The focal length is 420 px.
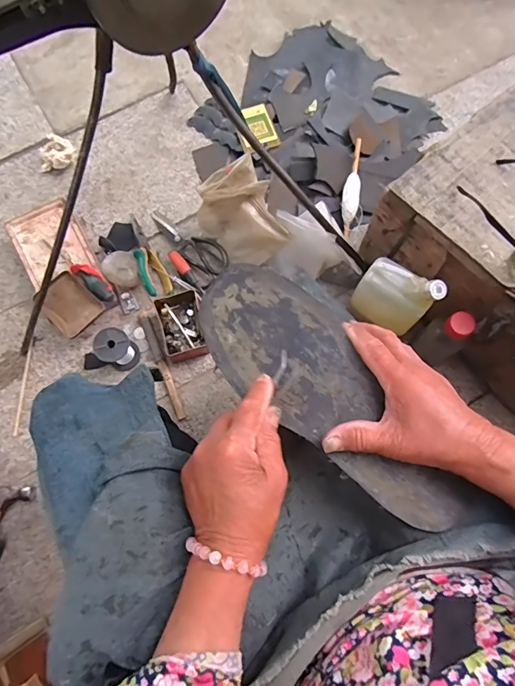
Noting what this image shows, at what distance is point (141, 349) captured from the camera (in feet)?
2.599

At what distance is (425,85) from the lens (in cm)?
95.7

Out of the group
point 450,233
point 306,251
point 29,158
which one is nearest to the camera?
point 450,233

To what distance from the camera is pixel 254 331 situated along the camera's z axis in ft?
1.269

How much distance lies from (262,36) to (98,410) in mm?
983

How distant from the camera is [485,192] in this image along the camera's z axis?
2.033 feet

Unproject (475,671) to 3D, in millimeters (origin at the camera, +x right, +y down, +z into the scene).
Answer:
(112, 169, 215)

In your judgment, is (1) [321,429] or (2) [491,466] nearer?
(2) [491,466]

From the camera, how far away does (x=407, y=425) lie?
32.0cm

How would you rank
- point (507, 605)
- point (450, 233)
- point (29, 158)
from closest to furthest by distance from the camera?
point (507, 605)
point (450, 233)
point (29, 158)

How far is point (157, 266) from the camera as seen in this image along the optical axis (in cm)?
81.8

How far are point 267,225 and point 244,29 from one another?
1.818ft

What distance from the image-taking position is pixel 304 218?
75.0 centimetres

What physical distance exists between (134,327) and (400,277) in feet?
1.604

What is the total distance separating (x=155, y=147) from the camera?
89.4cm

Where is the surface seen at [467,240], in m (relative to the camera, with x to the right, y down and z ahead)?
(0.299, -0.146, 0.595)

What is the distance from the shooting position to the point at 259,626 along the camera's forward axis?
12.55 inches

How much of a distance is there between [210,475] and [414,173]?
54.8 centimetres

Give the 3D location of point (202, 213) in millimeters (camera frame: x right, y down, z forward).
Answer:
(-102, -243, 785)

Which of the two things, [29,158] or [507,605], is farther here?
[29,158]

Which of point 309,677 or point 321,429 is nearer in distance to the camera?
point 309,677

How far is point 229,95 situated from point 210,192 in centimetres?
16.9

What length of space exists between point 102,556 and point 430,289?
0.543m
